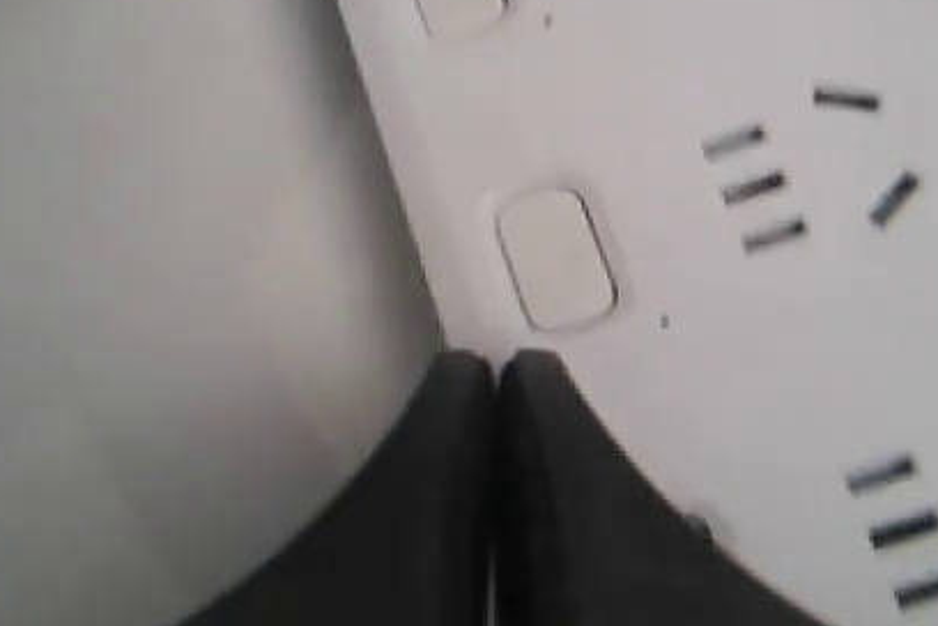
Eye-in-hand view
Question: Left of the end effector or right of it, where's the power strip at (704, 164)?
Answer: Right.

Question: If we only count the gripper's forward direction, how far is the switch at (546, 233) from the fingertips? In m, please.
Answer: Around 0.027 m.

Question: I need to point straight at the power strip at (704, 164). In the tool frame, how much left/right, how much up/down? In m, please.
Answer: Right by 0.026 m, up by 0.026 m.

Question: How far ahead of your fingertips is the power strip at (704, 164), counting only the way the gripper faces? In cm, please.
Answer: Around 3.0 cm.

